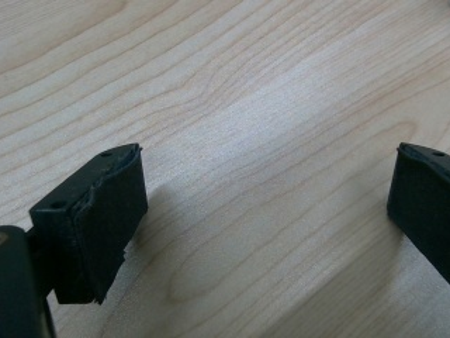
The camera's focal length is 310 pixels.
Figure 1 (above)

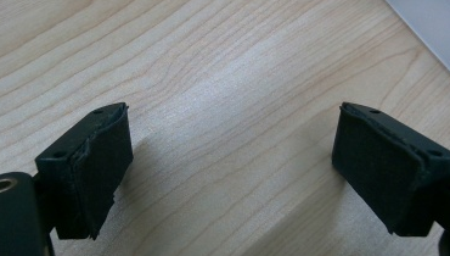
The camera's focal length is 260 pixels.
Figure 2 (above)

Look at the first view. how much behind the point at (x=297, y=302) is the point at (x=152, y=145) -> 0.023 m
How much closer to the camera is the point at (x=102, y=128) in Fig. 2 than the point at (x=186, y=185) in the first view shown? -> 0.032 m
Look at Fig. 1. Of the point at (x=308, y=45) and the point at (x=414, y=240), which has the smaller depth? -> the point at (x=414, y=240)
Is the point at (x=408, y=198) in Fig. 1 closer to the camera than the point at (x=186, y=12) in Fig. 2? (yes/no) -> yes
